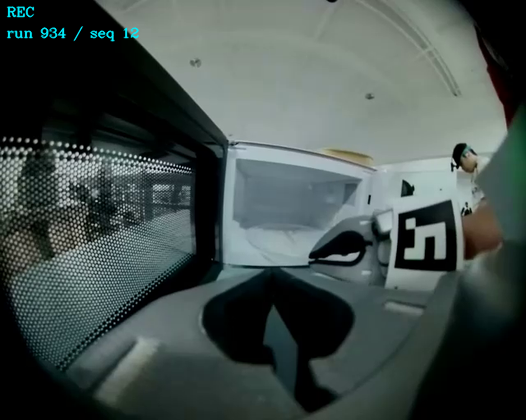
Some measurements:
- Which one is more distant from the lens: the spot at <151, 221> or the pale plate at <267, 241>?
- The pale plate at <267, 241>
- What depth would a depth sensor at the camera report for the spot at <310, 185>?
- 19 inches
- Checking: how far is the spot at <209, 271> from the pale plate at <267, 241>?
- 6 inches
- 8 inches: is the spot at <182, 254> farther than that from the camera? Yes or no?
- No
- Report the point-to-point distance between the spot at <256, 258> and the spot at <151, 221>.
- 8 inches
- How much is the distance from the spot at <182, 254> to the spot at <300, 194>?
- 18 inches
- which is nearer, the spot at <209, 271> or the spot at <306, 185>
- The spot at <209, 271>
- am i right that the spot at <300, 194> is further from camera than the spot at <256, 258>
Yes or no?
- Yes
